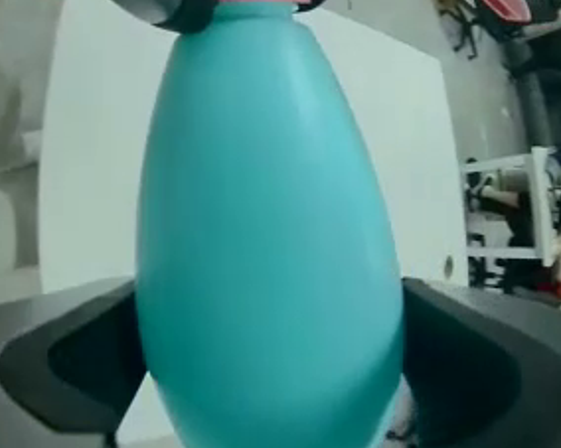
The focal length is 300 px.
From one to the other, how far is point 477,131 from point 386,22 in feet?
4.800

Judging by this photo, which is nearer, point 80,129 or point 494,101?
point 80,129

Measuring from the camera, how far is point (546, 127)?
338.7cm

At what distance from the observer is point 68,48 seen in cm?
24.9

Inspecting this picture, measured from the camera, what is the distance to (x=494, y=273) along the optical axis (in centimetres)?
206.5

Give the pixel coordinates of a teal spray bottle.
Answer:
(269,241)

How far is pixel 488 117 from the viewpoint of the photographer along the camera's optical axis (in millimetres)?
2636

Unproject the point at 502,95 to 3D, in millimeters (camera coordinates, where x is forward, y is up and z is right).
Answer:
(2943, 1403, 2762)

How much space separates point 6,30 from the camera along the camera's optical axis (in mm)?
699

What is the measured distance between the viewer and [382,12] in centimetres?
169.3

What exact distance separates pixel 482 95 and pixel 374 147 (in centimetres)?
304.8

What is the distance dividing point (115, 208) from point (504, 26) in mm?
3409

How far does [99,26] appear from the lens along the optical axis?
0.869 ft

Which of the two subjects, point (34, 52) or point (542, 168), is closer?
point (34, 52)

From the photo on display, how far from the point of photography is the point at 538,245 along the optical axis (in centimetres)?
130.6

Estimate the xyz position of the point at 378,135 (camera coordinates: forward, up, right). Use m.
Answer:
(0.530, 0.161, 0.186)

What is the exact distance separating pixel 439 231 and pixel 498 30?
2.779 metres

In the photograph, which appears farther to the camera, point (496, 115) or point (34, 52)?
point (496, 115)
